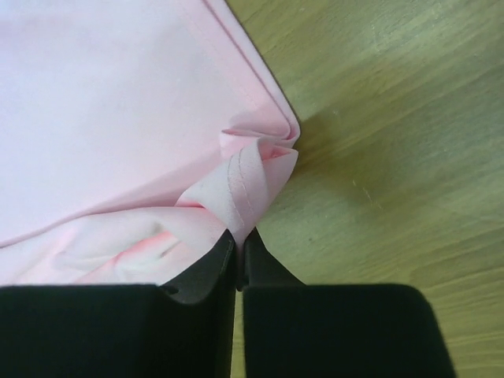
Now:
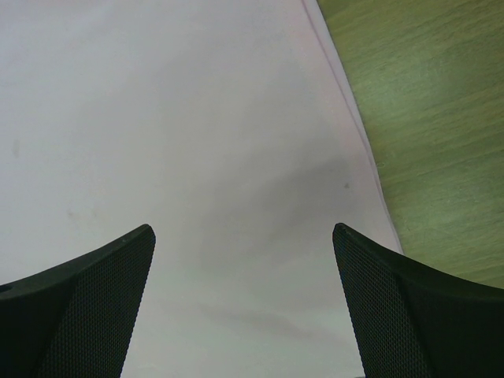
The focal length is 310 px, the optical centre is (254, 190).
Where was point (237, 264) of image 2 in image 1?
hidden
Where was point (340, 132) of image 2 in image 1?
[269, 99]
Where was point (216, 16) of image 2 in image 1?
out of view
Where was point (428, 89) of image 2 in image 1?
[361, 21]
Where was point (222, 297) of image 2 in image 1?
hidden
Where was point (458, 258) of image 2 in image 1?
[439, 228]
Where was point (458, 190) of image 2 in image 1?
[424, 145]
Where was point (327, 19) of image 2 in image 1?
out of view
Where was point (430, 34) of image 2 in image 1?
out of view
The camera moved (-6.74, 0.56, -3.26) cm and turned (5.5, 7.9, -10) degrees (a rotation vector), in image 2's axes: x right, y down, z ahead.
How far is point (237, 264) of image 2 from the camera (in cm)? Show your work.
Same point in image 1: hidden, so can't triangulate
Depth by eye ≈ 25.1 cm
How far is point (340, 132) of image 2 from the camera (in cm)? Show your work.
Same point in image 1: (269, 99)
Lens distortion: small
Without the rotation = (269, 99) rotated by (-5.5, -7.9, 10) degrees = (239, 131)
Disparity in x = 239 - 340 = -101 px
Pixels from centre = 239 - 254 = -15 px
Depth = (focal length × move right - pixels from centre × move ahead) / disparity = (310 × (-6.74) - (-15) × (-3.26)) / (-101) = (-2089.4 - 48.9) / (-101) = -2138.3 / (-101) = 21.2 cm
